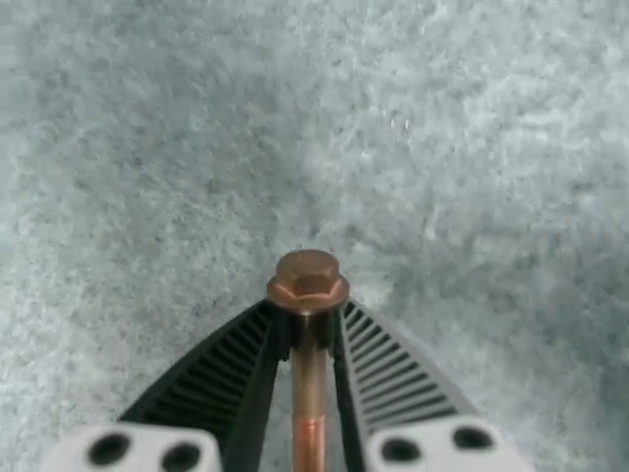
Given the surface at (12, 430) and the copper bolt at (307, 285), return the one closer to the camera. The copper bolt at (307, 285).
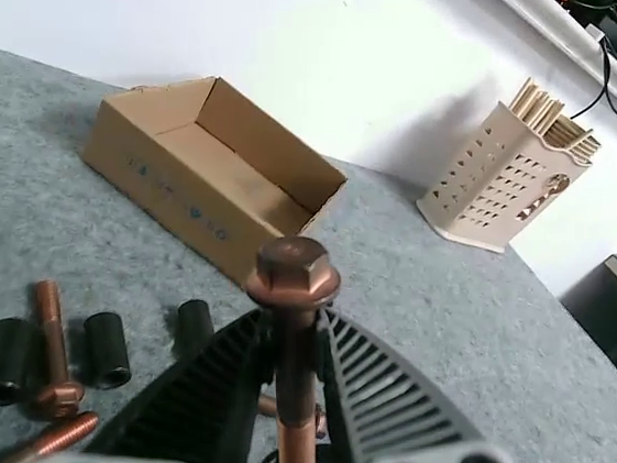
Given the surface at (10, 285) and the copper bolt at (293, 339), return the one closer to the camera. The copper bolt at (293, 339).
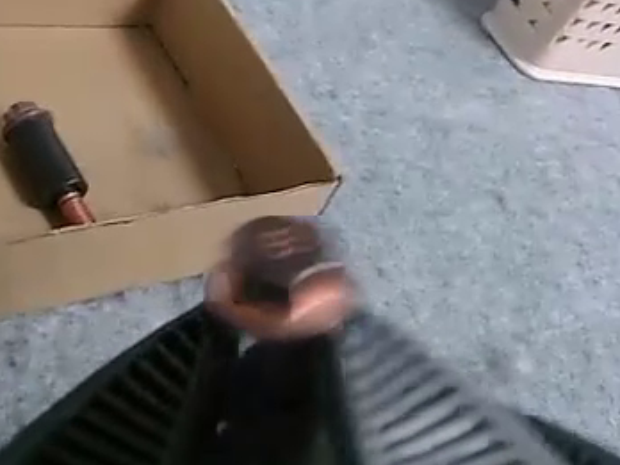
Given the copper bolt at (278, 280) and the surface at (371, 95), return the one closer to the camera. The copper bolt at (278, 280).
